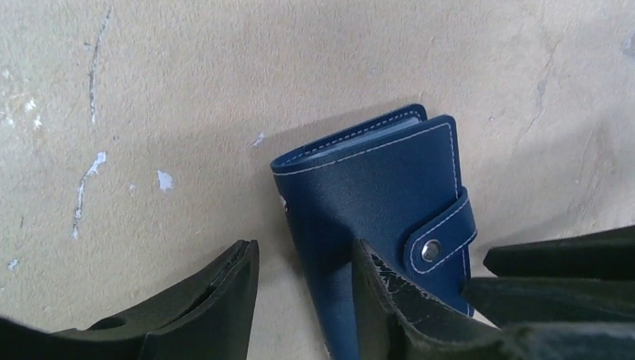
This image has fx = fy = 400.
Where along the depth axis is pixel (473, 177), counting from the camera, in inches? 7.7 inches
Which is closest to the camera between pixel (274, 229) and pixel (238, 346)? Pixel (238, 346)
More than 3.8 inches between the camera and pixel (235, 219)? Yes
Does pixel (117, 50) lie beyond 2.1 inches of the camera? Yes
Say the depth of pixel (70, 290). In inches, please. 5.3 inches
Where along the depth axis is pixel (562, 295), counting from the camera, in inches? 5.6 inches
